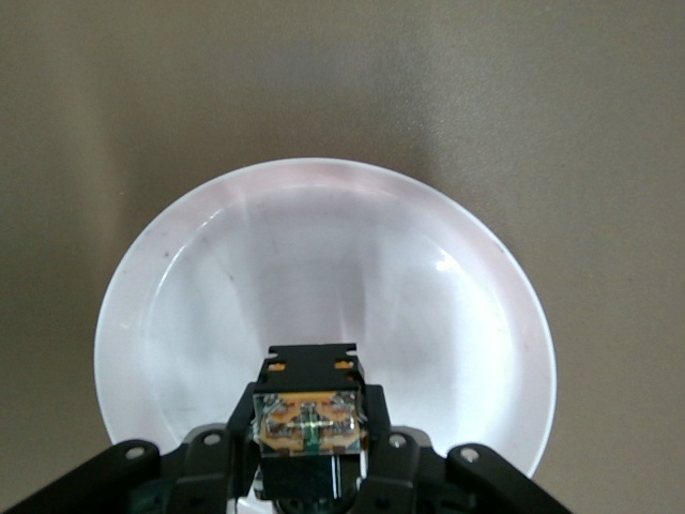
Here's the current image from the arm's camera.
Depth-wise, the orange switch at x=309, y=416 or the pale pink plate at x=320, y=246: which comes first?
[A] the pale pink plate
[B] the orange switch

[B] the orange switch

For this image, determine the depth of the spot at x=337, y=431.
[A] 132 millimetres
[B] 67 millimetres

[A] 132 millimetres

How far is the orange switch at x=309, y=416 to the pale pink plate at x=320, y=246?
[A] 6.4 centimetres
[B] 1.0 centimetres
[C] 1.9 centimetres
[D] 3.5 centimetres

[A] 6.4 centimetres

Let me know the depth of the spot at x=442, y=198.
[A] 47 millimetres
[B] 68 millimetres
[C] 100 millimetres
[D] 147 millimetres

[D] 147 millimetres

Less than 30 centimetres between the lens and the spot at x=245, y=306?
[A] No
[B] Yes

[B] Yes

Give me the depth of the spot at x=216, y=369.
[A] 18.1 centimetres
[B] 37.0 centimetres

[A] 18.1 centimetres

